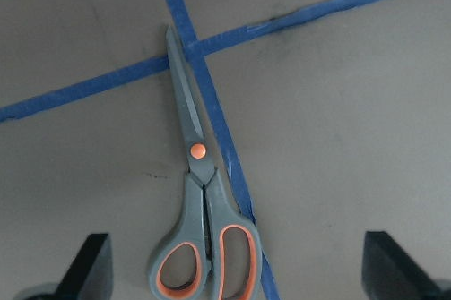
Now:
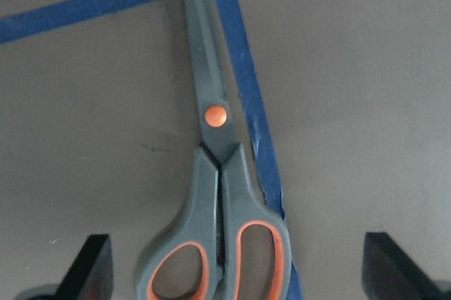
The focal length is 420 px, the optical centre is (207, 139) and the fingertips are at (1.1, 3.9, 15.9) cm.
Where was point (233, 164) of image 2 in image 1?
[213, 184]
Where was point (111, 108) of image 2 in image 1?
[124, 149]
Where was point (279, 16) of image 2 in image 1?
[238, 80]
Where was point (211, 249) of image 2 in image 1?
[201, 247]
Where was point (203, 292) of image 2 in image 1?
[197, 280]
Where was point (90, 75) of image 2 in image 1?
[108, 127]
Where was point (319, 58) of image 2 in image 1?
[270, 106]
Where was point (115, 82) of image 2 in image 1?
[126, 131]
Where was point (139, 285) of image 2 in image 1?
[150, 276]
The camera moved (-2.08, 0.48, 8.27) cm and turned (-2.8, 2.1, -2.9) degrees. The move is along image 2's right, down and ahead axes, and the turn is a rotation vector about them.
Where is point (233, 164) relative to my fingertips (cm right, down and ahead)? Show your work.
In image 1: (213, 184)
Lens distortion: small
With the camera's turn undone = (213, 184) rotated by (2.8, -2.1, 2.9) degrees = (196, 163)
Shift in x = 196 − 233 = -37 px
Pixels from centre = 196 − 207 = -11 px
Depth = (focal length × move right − pixels from centre × move ahead) / shift = (420 × (-2.08) − (-11) × 8.27) / (-37) = (-873.6 − (-90.97)) / (-37) = -782.63 / (-37) = 21.2 cm
Right of the camera = (x − centre x) × depth / focal length = (233 − 207) × 21.2 / 420 = 1.3 cm
Down from the camera = (y − centre y) × depth / focal length = (164 − 139) × 21.2 / 420 = 1.3 cm
Offset = (right, down, depth) − fingertips = (1.3, 1.3, 21.2) − (1.1, 3.9, 15.9) = (0.2, -2.6, 5.3) cm
Would closing now pinch that exact spot? no
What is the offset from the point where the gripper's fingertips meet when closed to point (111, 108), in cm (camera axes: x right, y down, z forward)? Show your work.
In image 1: (124, 149)
Lens distortion: small
With the camera's turn undone = (124, 149) rotated by (2.8, -2.1, 2.9) degrees = (108, 124)
Shift in y = 124 − 108 = 16 px
Pixels from centre = 124 − 139 = -15 px
Depth = (focal length × move down − pixels from centre × move ahead) / shift = (420 × 0.48 − (-15) × 8.27) / 16 = (201.6 − (-124.05)) / 16 = 325.65 / 16 = 20.4 cm
Right of the camera = (x − centre x) × depth / focal length = (111 − 207) × 20.4 / 420 = -4.7 cm
Down from the camera = (y − centre y) × depth / focal length = (108 − 139) × 20.4 / 420 = -1.5 cm
Offset = (right, down, depth) − fingertips = (-4.7, -1.5, 20.4) − (1.1, 3.9, 15.9) = (-5.8, -5.4, 4.5) cm
Would closing now pinch that exact spot? no
